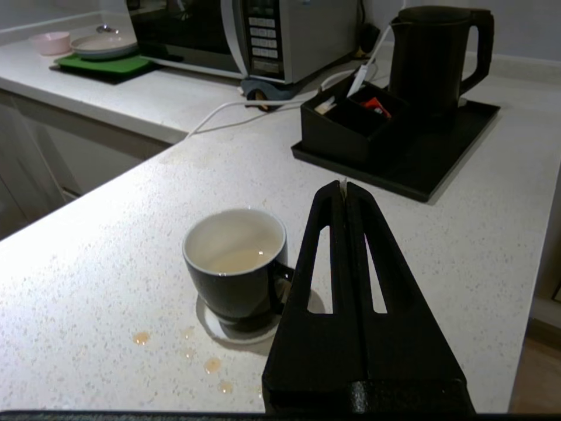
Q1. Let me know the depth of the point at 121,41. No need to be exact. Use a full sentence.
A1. The distance from the camera to the point at 121,41 comes out to 114 cm.

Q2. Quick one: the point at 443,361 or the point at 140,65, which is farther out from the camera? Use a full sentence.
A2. Between the point at 443,361 and the point at 140,65, the one that lies farther from the camera is the point at 140,65.

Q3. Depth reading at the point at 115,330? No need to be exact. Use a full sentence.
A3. The distance from the camera to the point at 115,330 is 40 cm.

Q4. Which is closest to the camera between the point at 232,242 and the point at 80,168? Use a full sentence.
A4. Looking at the point at 232,242 and the point at 80,168, what sits nearer the lens is the point at 232,242.

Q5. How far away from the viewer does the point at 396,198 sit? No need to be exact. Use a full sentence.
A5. Relative to the camera, the point at 396,198 sits at a depth of 53 cm.

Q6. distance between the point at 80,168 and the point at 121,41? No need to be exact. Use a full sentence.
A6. The distance from the point at 80,168 to the point at 121,41 is 39 cm.

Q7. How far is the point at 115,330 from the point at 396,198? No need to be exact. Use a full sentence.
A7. Measured point to point, the point at 115,330 and the point at 396,198 are 38 cm apart.

